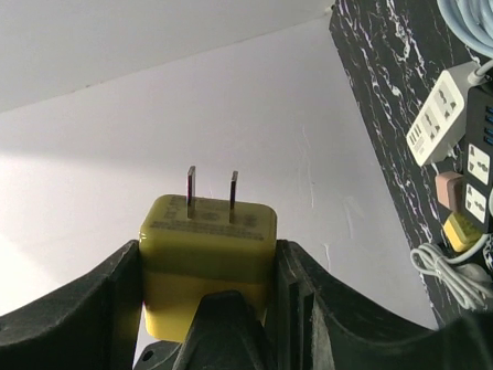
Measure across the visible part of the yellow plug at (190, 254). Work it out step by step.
Real span ≈ 3.9 cm
Edge pixels: (140, 254), (274, 254)
Span in the image = 274 - 140 = 134 px
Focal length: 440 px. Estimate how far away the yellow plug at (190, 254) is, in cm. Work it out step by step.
Distance from the camera = focal length × real span / span in the image = 440 × 3.9 / 134 = 12.8 cm
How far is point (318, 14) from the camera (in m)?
0.878
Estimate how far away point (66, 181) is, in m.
0.868
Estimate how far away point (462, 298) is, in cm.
54.2
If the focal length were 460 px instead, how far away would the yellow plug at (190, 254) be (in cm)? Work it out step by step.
Distance from the camera = focal length × real span / span in the image = 460 × 3.9 / 134 = 13.4 cm
